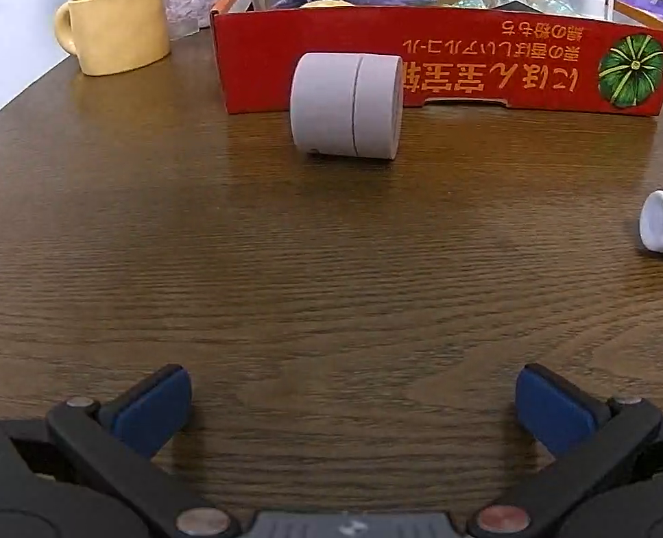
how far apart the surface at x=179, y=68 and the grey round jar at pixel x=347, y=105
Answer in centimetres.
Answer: roughly 23.7cm
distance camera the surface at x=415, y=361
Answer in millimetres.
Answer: roughly 165mm
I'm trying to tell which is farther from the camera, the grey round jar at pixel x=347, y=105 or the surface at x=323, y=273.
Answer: the grey round jar at pixel x=347, y=105
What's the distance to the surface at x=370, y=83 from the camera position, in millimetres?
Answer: roughly 241mm
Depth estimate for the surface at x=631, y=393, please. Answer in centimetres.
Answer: roughly 14.7cm
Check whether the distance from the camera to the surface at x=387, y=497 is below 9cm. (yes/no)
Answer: no
